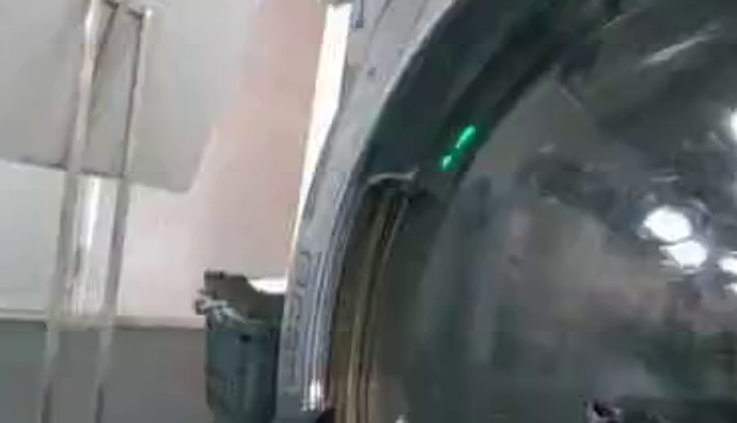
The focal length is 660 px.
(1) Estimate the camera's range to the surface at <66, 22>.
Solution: 143 cm.
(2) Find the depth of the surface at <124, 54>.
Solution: 150 cm.
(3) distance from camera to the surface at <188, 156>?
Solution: 166 cm.
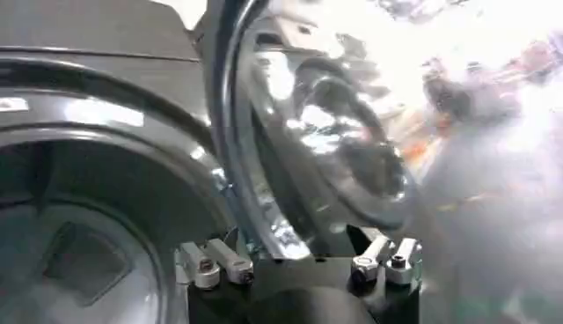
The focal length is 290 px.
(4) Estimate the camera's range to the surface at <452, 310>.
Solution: 83 cm.
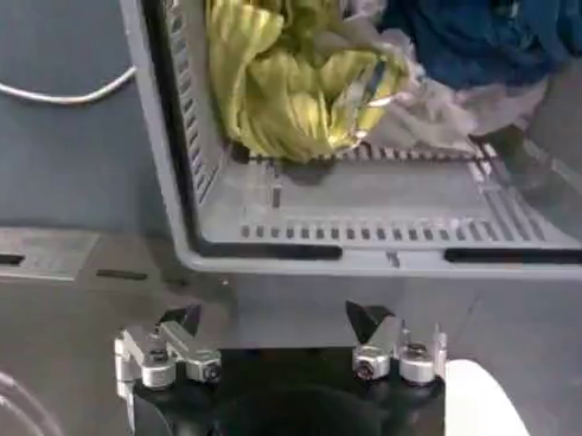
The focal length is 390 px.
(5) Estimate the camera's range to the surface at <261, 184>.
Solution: 42 cm.
